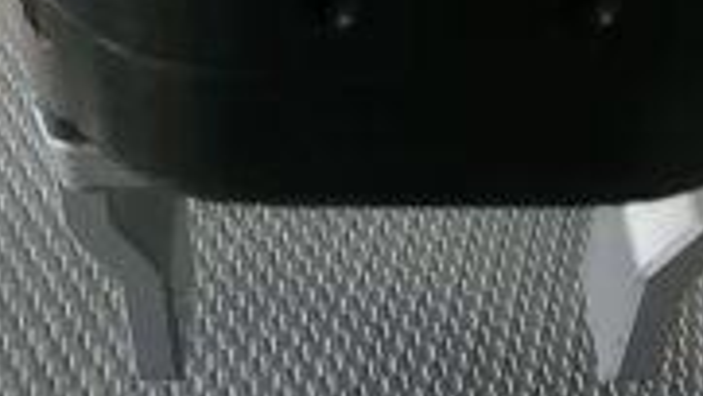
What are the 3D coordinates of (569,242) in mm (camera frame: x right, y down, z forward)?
(149, 31, 814)

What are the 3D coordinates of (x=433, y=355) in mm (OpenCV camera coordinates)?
(49, 94, 699)

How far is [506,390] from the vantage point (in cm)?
68.4

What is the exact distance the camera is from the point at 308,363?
67.6 centimetres

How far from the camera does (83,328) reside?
26.39 inches

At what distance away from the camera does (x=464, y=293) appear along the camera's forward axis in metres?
0.750

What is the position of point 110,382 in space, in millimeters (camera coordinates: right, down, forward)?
(-132, 101, 637)

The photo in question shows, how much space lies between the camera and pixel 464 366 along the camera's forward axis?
0.695m

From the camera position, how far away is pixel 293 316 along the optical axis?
0.708m

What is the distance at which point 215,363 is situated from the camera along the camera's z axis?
0.664 m

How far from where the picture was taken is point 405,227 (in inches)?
31.49

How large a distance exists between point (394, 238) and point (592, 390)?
17.0 centimetres

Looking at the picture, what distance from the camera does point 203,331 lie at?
0.682 meters
